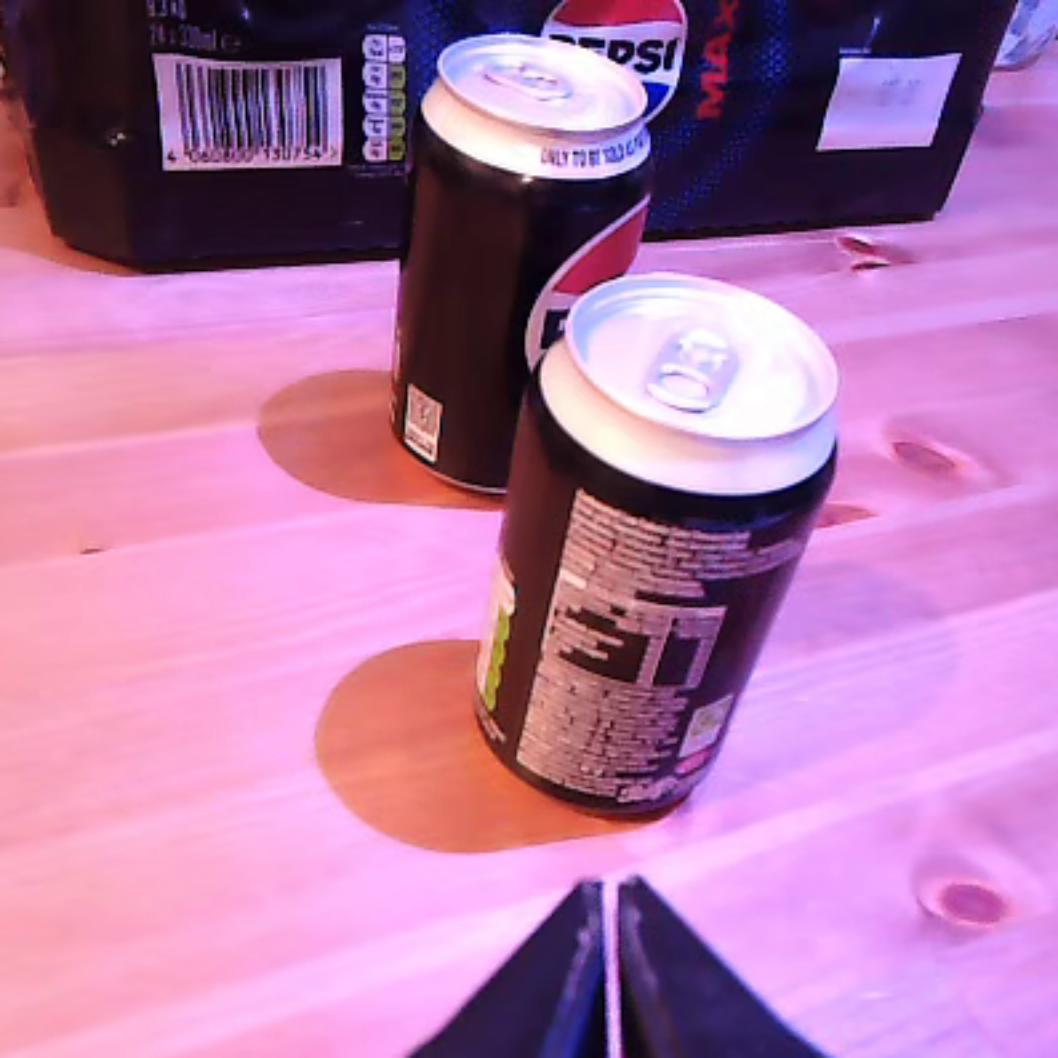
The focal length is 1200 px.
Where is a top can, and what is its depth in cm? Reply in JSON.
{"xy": [686, 379], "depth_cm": 20.1}
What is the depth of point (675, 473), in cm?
19.7
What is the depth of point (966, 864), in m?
0.28
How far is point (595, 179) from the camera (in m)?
0.28
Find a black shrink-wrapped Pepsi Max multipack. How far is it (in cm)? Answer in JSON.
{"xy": [198, 131], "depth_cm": 36.2}
